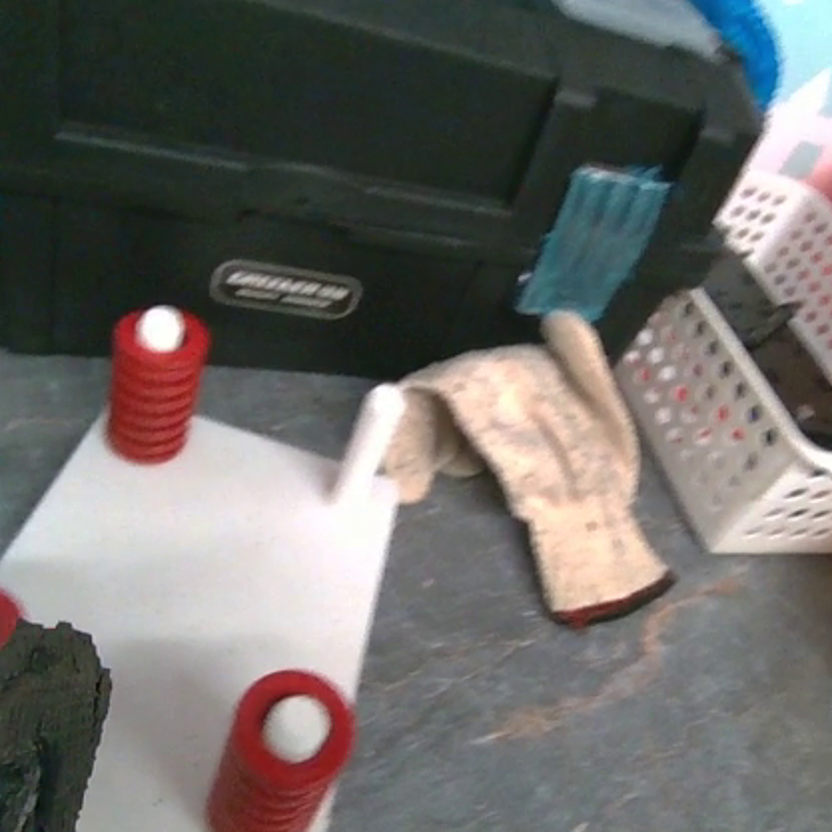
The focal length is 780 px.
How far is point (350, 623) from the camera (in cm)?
27.4
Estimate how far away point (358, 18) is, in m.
0.26
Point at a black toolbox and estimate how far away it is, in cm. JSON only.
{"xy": [314, 144], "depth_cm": 28.2}
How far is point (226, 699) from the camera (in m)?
0.24
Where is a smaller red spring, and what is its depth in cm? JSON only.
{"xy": [266, 799], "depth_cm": 18.4}
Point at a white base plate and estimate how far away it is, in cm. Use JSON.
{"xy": [212, 569], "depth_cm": 27.1}
